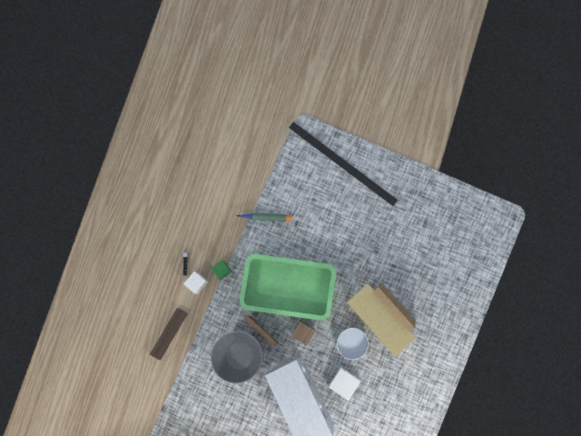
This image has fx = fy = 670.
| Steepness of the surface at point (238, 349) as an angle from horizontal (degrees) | 0° |
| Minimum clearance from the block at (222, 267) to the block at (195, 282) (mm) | 19 millimetres |
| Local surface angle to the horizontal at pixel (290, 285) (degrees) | 0° |
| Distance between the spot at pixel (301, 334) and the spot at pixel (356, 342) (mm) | 97 millimetres |
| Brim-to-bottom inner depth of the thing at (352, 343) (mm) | 17 millimetres |
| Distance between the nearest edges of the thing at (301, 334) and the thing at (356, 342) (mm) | 41 millimetres |
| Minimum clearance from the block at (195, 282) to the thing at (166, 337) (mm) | 37 millimetres |
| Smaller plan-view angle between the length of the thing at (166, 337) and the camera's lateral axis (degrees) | 60° |
